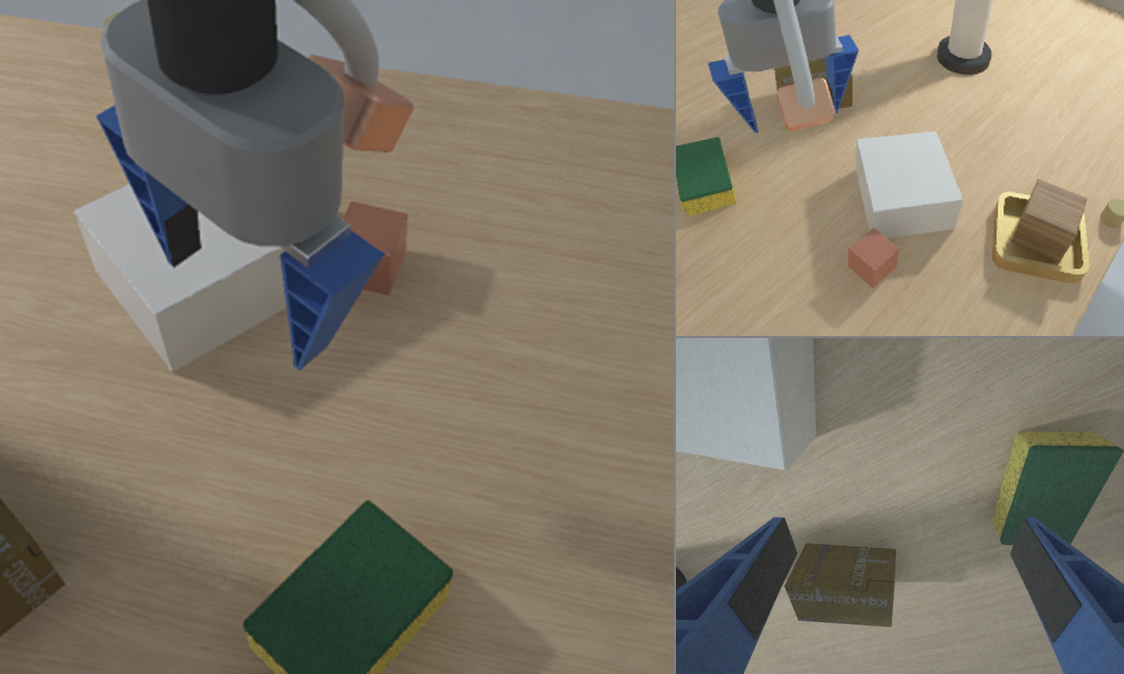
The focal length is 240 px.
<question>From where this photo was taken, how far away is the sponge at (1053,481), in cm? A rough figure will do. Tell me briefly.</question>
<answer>The camera is 17cm from the sponge at (1053,481).</answer>
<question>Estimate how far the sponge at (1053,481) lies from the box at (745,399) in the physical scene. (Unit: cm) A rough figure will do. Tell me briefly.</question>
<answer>Around 19cm.</answer>
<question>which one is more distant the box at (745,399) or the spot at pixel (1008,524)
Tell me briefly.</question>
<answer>The spot at pixel (1008,524) is the more distant one.</answer>
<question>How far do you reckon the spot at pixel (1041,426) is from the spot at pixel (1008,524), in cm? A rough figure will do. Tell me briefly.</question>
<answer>Roughly 8cm in a straight line.</answer>
